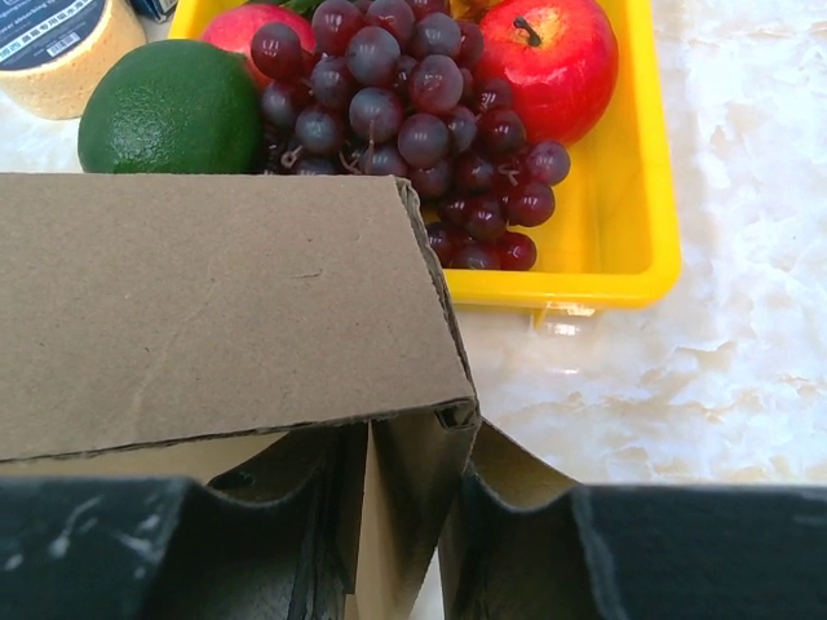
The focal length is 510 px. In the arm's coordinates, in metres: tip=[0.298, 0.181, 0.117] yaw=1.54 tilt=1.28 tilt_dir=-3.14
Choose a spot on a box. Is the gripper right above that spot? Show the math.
Box: pixel (237, 388)
Where the gripper would land: (400, 382)
Offset right in the picture ≈ -0.014 m
Offset up in the picture ≈ -0.021 m
Picture right, in the arm's axes = (cos(yaw), sin(yaw)) = (cos(1.54), sin(1.54)) = (0.031, 1.000)
Picture up, in the arm's axes = (-sin(yaw), cos(yaw)) = (-1.000, 0.031)
Move = offset right × picture right + offset up × picture up = -0.014 × (0.031, 1.000) + (-0.021) × (-1.000, 0.031) = (0.021, -0.015) m
Goal = tip + move = (0.298, 0.181) + (0.021, -0.015) = (0.319, 0.166) m
Distance to move = √(0.021² + (-0.015)²) = 0.026 m
Lined up (within 0.02 m)? 0.026 ≥ 0.02, so no
